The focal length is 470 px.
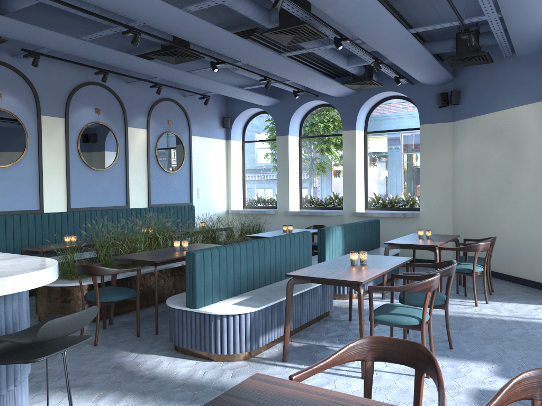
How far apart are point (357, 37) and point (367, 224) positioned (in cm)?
301

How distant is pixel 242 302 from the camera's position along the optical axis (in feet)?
14.1

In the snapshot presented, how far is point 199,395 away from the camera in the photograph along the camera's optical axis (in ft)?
11.1

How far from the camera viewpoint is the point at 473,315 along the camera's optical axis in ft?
17.7

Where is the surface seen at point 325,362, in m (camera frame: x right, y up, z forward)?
(0.24, -0.70, 2.07)

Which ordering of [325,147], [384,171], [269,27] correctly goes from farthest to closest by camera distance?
[325,147] → [384,171] → [269,27]

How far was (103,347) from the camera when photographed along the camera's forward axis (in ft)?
14.6

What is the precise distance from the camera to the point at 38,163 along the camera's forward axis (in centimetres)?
731

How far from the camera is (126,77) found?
8.78 metres

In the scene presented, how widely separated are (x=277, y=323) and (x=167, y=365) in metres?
1.06

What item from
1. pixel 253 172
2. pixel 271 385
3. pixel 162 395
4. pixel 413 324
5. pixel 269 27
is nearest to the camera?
pixel 271 385

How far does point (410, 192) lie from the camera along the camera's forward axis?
9.60 meters

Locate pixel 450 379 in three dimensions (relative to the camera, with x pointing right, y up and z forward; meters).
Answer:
(1.38, -1.36, 3.62)

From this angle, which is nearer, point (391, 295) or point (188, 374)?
point (188, 374)

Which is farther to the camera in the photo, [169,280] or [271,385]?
[169,280]

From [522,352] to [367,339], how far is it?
277 centimetres

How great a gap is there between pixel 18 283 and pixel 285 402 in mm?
1372

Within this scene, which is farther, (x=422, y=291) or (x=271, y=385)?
(x=422, y=291)

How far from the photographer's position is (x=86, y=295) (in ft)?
15.2

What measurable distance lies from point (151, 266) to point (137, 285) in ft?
4.96

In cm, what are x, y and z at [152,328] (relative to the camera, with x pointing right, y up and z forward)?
(-127, -135, 506)

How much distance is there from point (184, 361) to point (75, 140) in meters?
5.18

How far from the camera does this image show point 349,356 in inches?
85.0
